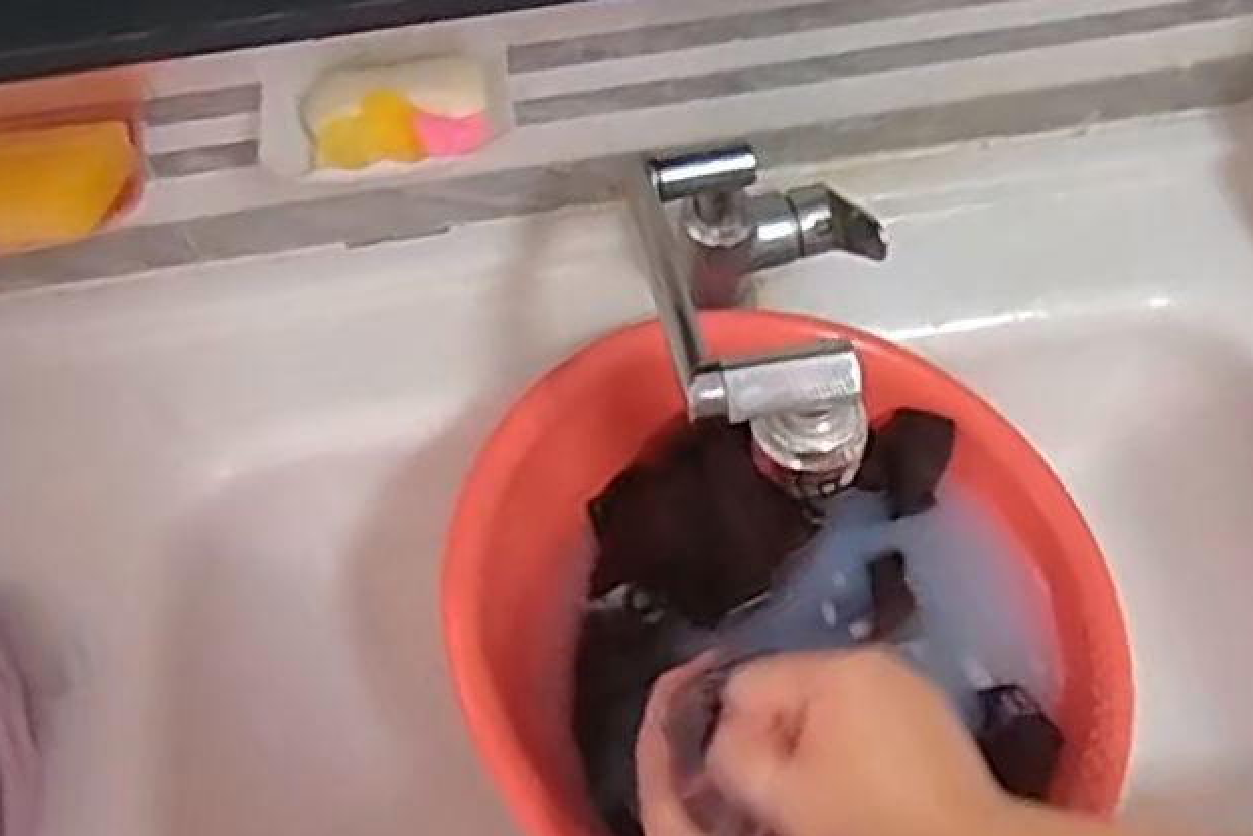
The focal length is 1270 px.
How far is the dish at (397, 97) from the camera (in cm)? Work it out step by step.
Edge pixels: (258, 129), (507, 86)
Real size ≈ 13.2 cm
Apparent size = √((507 − 258)² + (129 − 86)²) = 253 px
Distance = focal length × real size ÷ apparent size = 1270 × 13.2 ÷ 253 = 66.3 cm
